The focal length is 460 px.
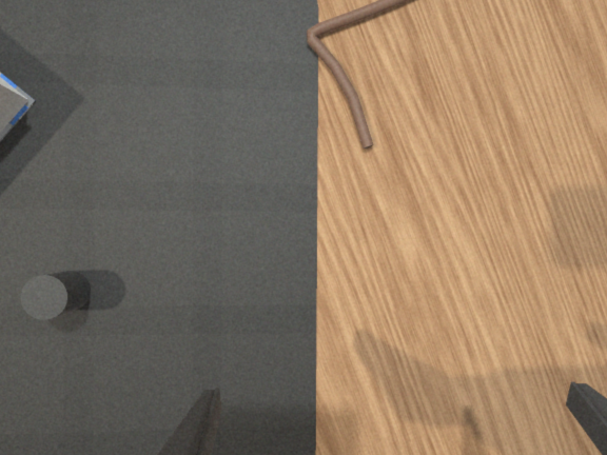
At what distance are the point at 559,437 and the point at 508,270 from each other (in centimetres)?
8.5

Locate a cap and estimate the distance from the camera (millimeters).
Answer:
[55, 294], 182 millimeters

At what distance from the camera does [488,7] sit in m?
0.220

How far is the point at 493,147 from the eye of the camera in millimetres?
218

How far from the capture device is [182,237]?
0.208 m

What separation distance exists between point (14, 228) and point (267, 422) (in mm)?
142

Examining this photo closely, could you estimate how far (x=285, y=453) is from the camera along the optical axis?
0.687 ft

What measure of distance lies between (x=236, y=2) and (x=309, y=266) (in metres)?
0.125

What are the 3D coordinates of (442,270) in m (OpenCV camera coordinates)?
(0.066, 0.020, 0.216)

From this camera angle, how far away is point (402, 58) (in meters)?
0.216

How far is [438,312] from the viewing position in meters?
0.215

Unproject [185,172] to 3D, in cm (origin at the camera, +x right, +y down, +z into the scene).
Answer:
(-5.3, -2.5, 20.9)

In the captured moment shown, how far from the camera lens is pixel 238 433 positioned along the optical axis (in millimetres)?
208

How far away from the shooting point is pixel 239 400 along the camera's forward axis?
8.20 inches

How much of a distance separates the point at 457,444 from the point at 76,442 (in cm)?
17.4
